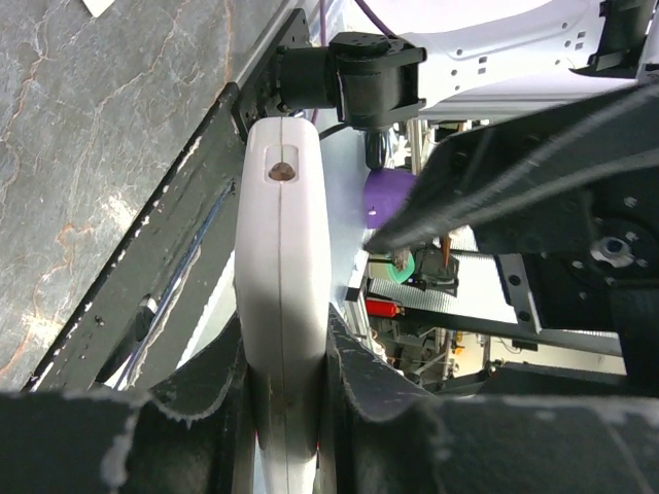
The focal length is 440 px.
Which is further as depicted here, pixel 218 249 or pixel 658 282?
pixel 218 249

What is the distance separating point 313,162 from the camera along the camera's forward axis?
0.090 m

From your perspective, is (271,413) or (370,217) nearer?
(271,413)

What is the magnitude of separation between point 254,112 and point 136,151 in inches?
6.36

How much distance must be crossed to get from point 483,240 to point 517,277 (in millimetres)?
28

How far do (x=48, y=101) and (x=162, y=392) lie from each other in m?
0.230

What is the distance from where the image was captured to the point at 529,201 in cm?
15.9

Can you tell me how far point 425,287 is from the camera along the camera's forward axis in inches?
178.82

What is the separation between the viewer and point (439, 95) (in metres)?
0.445

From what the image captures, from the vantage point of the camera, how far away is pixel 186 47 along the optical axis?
340 mm

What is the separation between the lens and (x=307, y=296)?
76mm

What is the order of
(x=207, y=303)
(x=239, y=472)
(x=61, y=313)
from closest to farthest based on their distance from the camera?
(x=239, y=472) < (x=61, y=313) < (x=207, y=303)

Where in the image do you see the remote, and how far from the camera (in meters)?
(281, 257), 0.074 meters

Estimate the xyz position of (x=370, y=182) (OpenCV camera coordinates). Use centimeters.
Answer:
(7.9, -12.9, 90.1)

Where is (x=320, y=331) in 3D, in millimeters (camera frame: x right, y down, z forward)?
(-2, 16, 82)

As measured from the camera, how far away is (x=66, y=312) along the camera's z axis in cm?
25.7

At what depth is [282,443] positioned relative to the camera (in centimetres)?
10.0

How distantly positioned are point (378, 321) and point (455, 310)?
860mm
